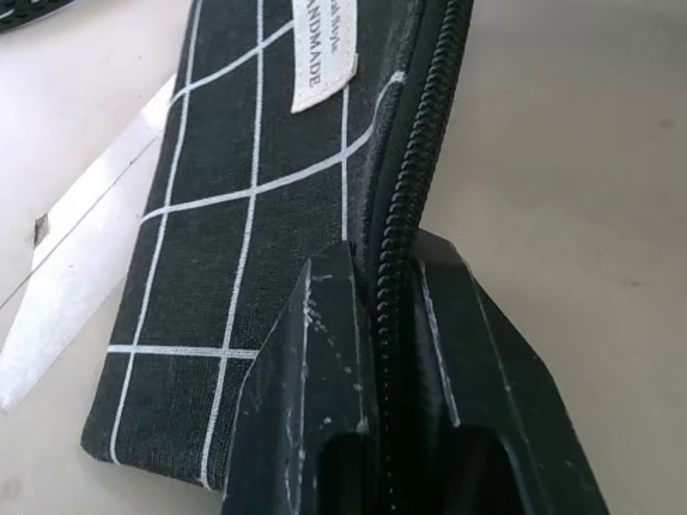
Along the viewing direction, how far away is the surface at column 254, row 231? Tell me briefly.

13.4 centimeters from the camera.

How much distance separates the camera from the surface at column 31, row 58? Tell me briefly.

That's 30.0 centimeters.

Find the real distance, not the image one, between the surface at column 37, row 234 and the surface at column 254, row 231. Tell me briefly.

Close to 13.2 centimeters.

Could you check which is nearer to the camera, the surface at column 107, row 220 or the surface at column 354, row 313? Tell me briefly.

The surface at column 354, row 313 sits closer.

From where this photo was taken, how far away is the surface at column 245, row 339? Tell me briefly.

The camera is 12.4 centimeters from the surface at column 245, row 339.

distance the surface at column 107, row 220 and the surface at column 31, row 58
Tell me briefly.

16.1 centimeters or so.

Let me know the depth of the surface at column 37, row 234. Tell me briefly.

21.8 centimeters or so.

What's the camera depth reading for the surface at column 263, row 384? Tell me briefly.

Its depth is about 6.4 centimeters.

